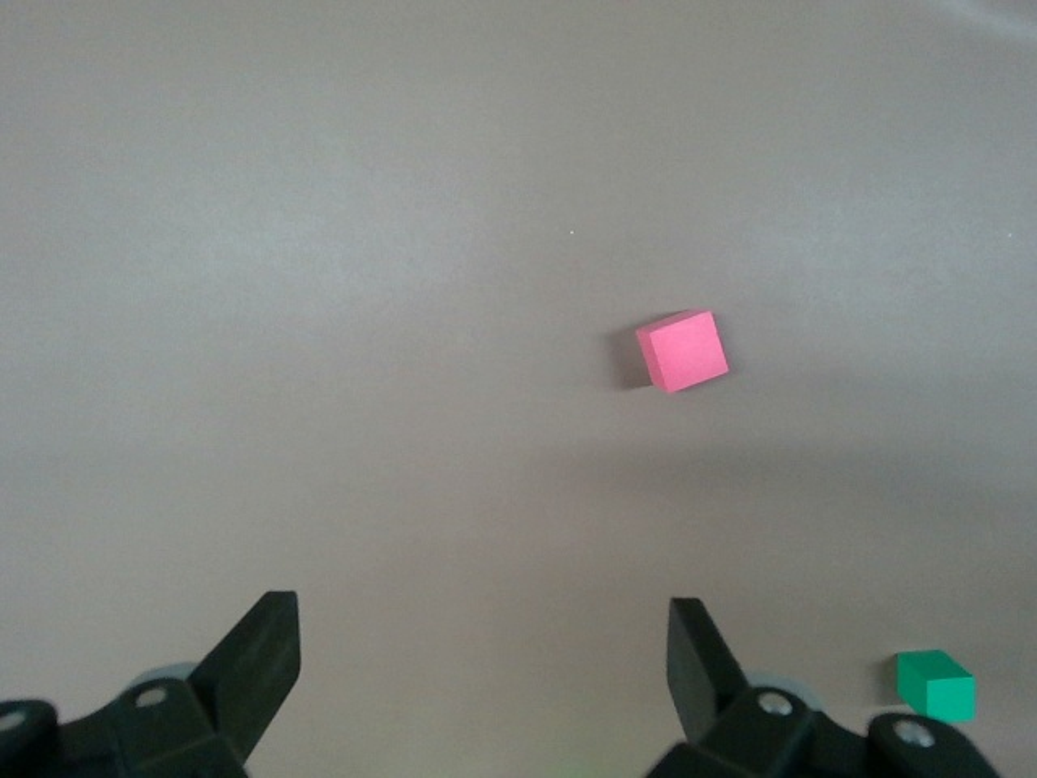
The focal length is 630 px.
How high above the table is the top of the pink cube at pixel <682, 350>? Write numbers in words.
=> two inches
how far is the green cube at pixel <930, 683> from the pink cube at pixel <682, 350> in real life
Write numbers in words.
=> seventeen inches
